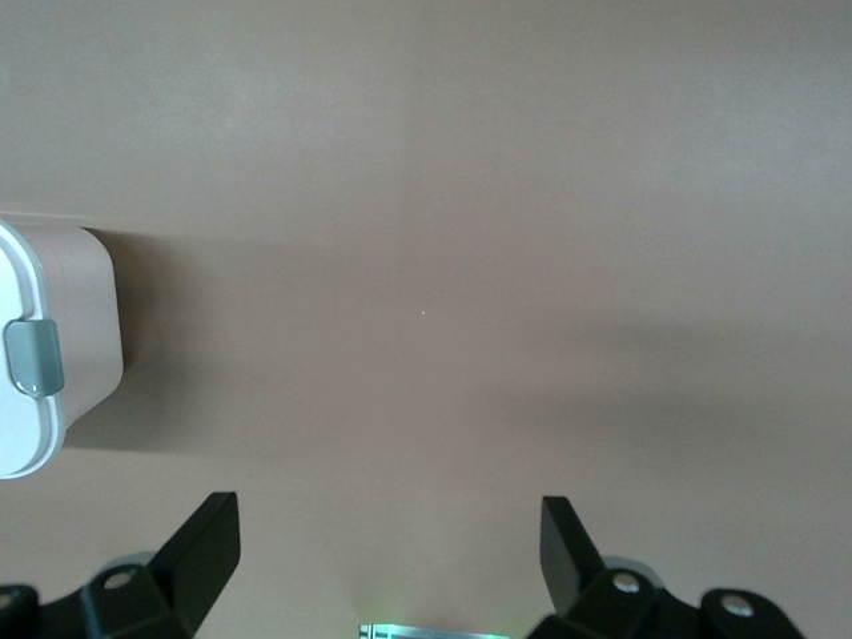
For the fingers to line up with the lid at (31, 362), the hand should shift 0.307 m to the left.
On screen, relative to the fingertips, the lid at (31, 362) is higher.
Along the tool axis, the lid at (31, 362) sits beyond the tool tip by 0.251 m.
